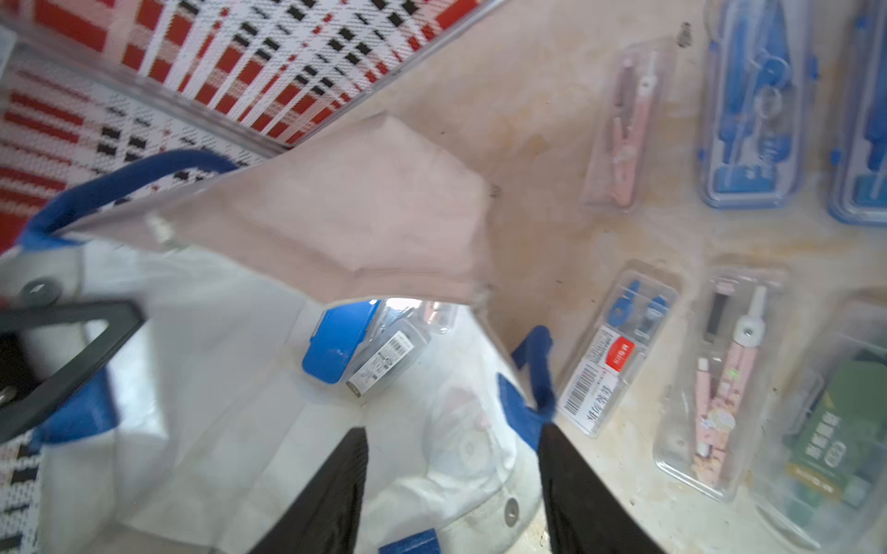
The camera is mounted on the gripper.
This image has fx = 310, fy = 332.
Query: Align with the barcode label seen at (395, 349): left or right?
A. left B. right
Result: A. left
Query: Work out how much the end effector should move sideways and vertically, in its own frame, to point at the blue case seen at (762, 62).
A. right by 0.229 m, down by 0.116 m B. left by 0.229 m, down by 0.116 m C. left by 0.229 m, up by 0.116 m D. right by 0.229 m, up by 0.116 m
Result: D. right by 0.229 m, up by 0.116 m
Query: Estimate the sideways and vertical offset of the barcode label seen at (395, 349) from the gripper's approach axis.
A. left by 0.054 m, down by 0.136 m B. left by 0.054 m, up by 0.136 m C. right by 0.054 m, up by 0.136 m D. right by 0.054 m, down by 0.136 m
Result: A. left by 0.054 m, down by 0.136 m
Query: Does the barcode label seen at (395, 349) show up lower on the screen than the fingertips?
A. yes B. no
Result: B. no
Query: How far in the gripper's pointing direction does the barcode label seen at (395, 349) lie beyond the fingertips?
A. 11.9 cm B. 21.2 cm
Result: B. 21.2 cm
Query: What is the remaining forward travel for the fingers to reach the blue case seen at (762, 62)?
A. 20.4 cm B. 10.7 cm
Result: A. 20.4 cm
